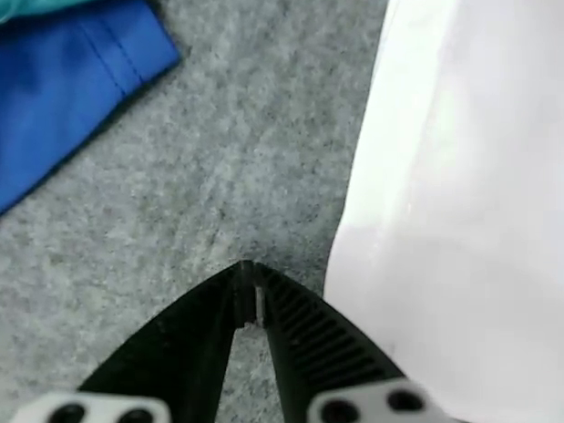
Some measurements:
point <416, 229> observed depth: 0.12 meters
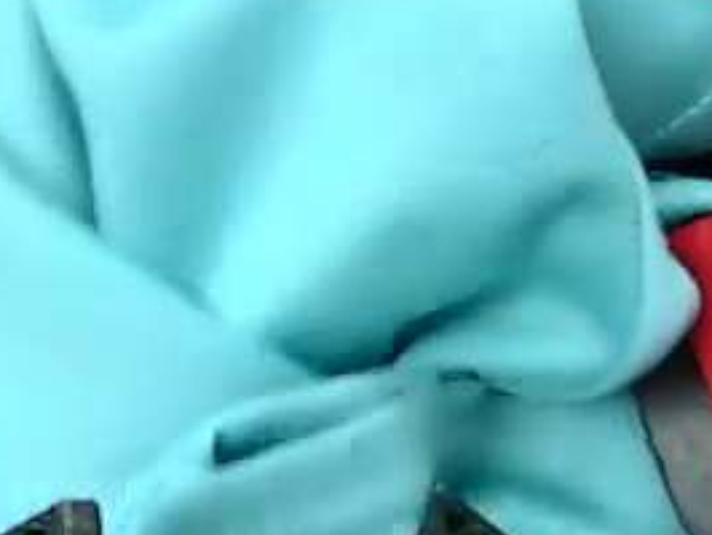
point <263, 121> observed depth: 0.16 meters
